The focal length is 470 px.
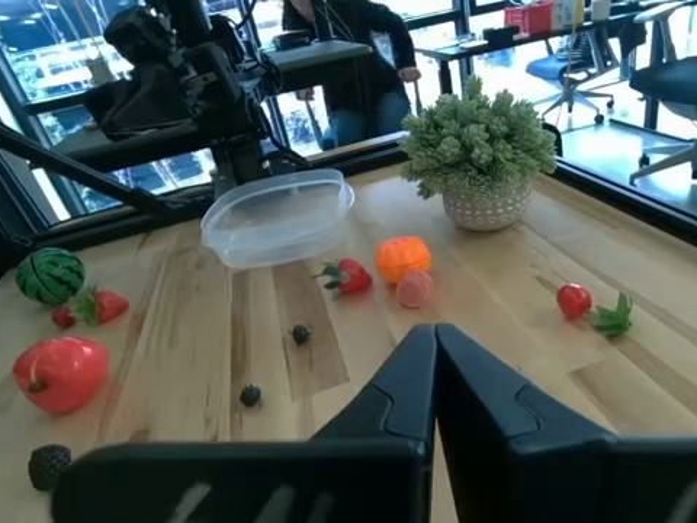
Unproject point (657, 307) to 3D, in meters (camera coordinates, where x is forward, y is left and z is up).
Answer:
(0.334, -0.233, -0.035)

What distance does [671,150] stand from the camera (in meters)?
2.786

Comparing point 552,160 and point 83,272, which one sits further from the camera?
point 83,272

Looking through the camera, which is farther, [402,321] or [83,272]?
[83,272]

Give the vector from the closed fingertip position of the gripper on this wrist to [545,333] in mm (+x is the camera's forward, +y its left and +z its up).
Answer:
(232, -126, -35)

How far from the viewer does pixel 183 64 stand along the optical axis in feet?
1.778

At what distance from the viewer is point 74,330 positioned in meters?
0.514

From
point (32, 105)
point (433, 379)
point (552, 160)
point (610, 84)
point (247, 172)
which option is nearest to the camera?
point (433, 379)

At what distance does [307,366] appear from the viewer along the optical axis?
1.222 ft

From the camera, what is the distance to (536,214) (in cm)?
51.5

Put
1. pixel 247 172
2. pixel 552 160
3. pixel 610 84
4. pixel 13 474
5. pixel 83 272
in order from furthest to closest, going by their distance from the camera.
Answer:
pixel 610 84
pixel 247 172
pixel 83 272
pixel 552 160
pixel 13 474

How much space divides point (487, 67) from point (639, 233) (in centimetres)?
338.7

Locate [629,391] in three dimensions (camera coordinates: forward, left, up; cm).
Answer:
(27.5, -17.4, -8.1)

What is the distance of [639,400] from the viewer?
267mm

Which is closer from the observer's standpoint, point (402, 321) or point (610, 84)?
point (402, 321)

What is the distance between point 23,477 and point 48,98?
10.311 ft

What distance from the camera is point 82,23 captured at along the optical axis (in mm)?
2797

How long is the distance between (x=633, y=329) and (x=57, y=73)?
333.8cm

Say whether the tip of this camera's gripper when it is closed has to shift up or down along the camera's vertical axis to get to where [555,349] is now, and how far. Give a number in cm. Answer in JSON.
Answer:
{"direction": "down", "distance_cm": 4.4}

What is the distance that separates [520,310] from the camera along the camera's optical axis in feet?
1.218

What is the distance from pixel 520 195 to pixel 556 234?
55mm

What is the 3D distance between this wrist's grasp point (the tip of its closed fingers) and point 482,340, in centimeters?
25.9

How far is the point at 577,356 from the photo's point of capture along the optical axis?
0.311 meters

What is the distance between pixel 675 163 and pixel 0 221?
2970 mm

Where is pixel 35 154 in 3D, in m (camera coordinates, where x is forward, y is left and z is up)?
(0.666, 0.414, 0.142)

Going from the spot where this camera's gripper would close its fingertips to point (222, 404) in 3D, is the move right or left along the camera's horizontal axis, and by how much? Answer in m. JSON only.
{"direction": "left", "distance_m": 0.113}

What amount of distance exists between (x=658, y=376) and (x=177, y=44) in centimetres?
56.2
